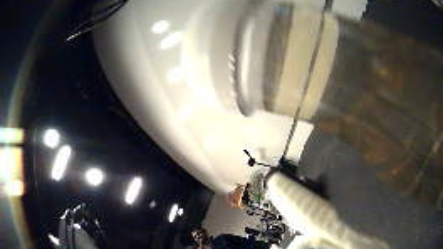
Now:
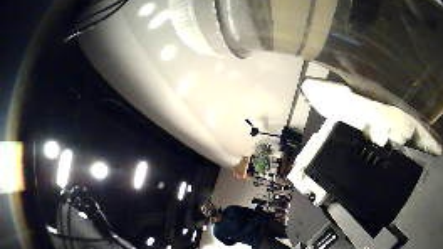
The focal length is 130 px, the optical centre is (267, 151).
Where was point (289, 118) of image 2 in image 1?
[285, 149]
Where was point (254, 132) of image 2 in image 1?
[251, 162]
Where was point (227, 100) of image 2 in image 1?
[227, 130]
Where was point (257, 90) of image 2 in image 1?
[256, 123]
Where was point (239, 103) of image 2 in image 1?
[238, 131]
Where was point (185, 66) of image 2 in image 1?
[191, 94]
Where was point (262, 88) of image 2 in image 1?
[261, 122]
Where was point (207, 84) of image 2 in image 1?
[210, 114]
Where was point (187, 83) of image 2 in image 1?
[191, 110]
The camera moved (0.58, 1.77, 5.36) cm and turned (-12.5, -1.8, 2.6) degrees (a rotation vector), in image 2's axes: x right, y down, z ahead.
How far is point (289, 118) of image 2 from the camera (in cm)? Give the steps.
Match in image 1: (285, 149)
Lens distortion: small
Without the rotation = (285, 149) rotated by (12.5, 1.8, -2.6) degrees = (289, 119)
Shift in y = 119 - 118 = 1 px, too small to triangulate
Estimated depth ≈ 120.6 cm
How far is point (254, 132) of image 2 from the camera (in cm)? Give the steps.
Match in image 1: (251, 162)
Lens distortion: small
Without the rotation = (251, 162) rotated by (12.5, 1.8, -2.6) degrees = (255, 134)
Shift in y = 134 - 132 = 2 px, too small to triangulate
Estimated depth ≈ 140.8 cm
